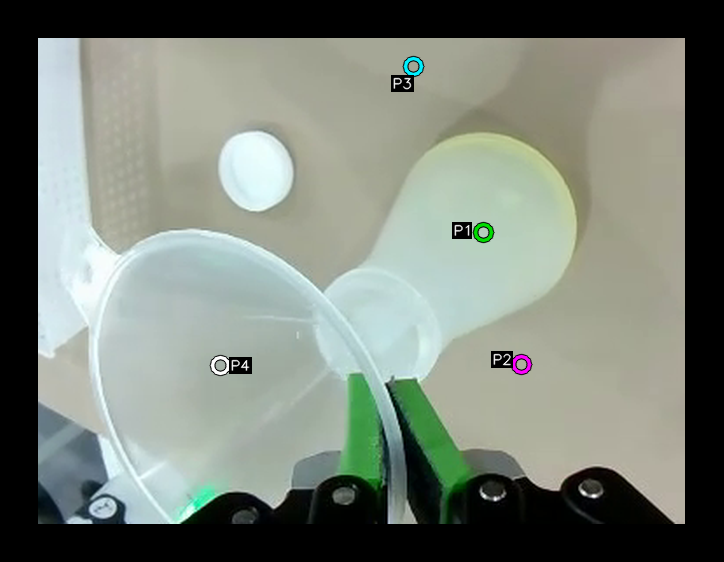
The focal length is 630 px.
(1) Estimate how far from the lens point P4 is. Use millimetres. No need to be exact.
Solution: It's roughly 201 mm from the lens.
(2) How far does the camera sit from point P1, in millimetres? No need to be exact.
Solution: It's about 276 mm away.
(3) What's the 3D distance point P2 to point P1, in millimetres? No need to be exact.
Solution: Roughly 142 mm in a straight line.
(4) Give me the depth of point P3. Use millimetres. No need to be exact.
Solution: Maybe 352 mm.
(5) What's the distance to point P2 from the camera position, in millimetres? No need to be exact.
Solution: The depth is 388 mm.
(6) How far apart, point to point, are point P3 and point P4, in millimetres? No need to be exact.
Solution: Estimated: 227 mm.
